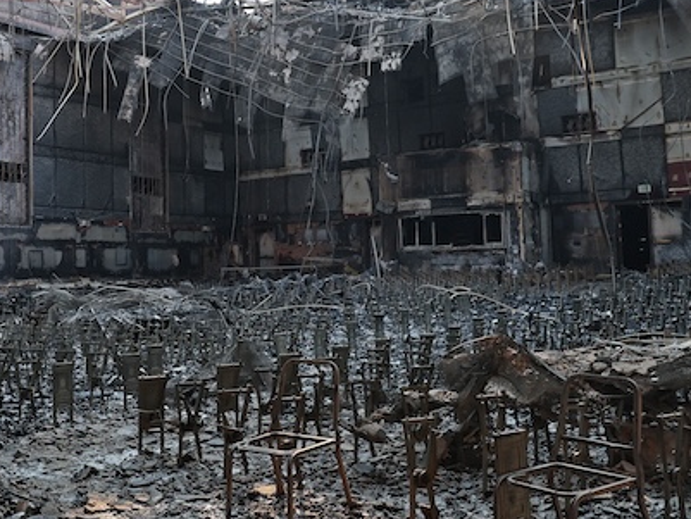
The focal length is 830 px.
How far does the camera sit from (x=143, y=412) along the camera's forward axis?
7.30 m

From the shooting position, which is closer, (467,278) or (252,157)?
(467,278)

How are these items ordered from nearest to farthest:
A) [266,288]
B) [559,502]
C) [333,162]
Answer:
[559,502] → [266,288] → [333,162]

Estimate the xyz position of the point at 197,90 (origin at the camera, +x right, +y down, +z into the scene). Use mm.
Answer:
(-5793, -6575, 31482)

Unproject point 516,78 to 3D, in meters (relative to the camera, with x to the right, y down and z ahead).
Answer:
(5.21, -5.75, 27.01)

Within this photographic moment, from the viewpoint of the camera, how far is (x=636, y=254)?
26556mm

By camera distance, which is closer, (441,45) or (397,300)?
(397,300)

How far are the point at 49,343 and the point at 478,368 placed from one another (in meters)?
7.51

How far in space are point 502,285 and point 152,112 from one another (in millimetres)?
14435

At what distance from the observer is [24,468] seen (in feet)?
22.5

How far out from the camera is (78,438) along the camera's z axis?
7.98 metres

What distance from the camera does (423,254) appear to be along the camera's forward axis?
28.8 metres

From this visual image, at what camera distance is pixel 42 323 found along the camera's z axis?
661 inches

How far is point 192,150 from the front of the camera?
3126cm

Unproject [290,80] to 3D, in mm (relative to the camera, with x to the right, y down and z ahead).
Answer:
(-1720, -5425, 24829)

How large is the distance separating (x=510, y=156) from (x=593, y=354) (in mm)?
19749

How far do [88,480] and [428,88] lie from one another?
24.5 meters

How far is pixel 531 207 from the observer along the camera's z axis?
26.7m

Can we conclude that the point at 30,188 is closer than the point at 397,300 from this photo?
No

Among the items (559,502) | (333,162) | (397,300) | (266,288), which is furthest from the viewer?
(333,162)

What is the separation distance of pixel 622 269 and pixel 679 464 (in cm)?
2118

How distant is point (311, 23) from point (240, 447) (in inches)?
793

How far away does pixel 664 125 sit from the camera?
25.2 meters
